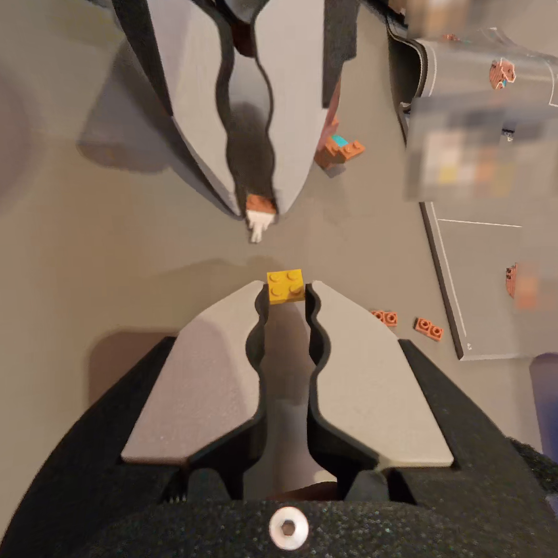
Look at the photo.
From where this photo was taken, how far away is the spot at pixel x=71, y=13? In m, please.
0.224

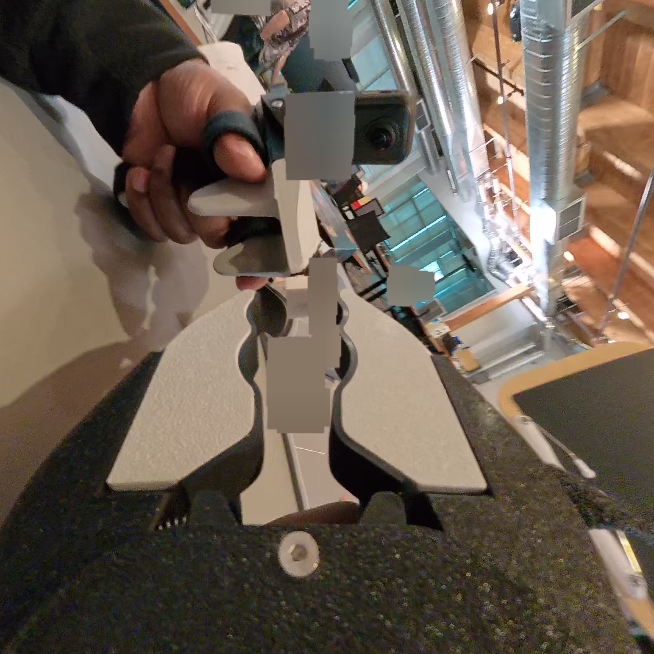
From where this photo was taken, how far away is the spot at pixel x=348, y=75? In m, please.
4.926

